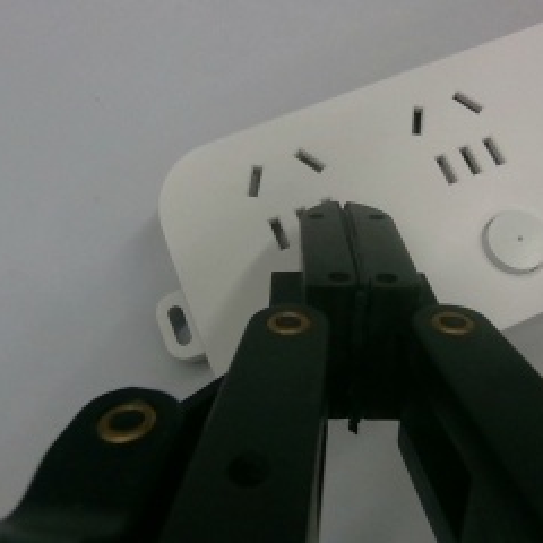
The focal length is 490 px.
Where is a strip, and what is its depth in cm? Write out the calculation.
Location: (530, 145)
Edges: (450, 58), (542, 311)
Size in the image = sqrt((542 - 450)^2 + (311 - 58)^2) = 269 px
Actual size ≈ 6.7 cm
Depth = focal length * actual size / size in the image = 490 * 6.7 / 269 = 12.2 cm
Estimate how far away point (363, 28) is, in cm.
16.5
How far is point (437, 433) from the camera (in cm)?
6.8
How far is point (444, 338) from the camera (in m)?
0.07
